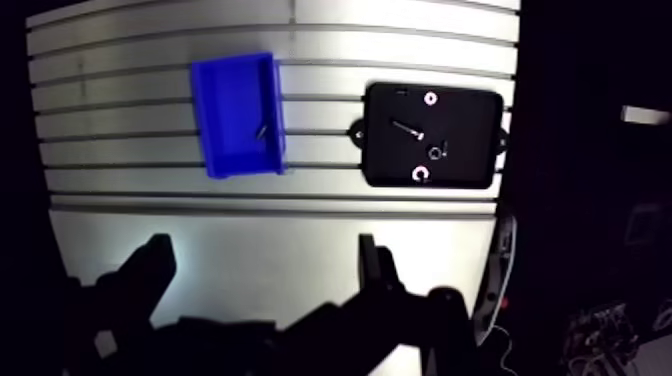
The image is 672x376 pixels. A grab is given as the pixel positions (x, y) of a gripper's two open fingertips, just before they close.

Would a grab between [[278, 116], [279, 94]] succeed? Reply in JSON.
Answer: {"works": false, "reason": "too_narrow"}

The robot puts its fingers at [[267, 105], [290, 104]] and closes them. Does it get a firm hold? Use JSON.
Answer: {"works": true}

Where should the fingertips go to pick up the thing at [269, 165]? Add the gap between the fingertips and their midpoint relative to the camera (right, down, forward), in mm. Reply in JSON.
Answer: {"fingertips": [[189, 101], [224, 96]], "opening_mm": 50, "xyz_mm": [-166, -132, 476]}

